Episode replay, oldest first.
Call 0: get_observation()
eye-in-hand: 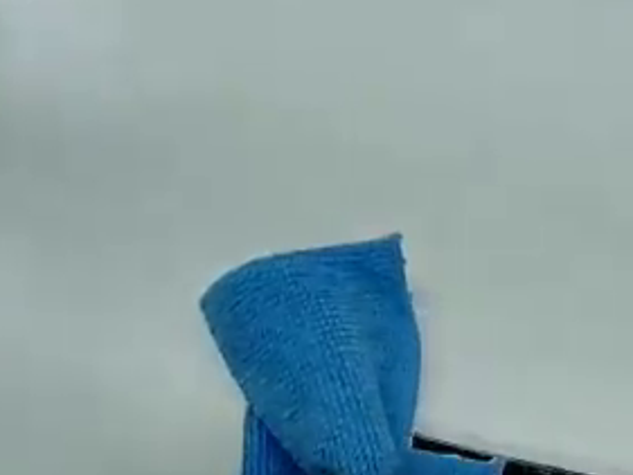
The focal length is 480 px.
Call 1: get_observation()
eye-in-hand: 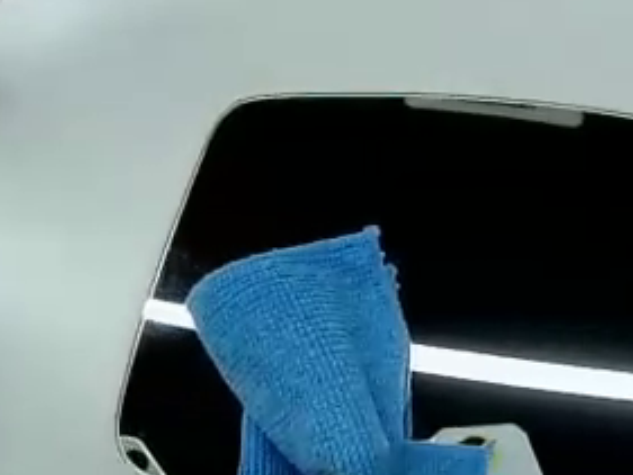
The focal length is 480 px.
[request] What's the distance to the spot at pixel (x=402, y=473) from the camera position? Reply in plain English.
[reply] 10 cm, roughly.
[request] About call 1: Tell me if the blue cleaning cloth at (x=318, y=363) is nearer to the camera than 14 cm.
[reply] Yes.
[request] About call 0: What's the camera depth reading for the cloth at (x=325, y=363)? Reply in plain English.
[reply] That's 11 cm.
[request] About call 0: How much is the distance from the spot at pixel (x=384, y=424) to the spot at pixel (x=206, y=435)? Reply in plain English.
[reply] It comes to 8 cm.
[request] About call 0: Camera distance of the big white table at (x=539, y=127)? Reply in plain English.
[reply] That's 19 cm.
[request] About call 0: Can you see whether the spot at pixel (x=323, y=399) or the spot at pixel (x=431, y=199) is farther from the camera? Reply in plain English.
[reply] The more distant is the spot at pixel (x=431, y=199).
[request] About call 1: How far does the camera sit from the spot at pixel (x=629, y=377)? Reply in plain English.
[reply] That's 11 cm.
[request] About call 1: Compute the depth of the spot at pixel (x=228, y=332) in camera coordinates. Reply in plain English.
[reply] It's about 12 cm away.
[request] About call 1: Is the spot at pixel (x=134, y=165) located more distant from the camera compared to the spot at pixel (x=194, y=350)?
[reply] Yes.
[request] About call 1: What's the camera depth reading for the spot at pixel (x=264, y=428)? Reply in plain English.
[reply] It's 11 cm away.
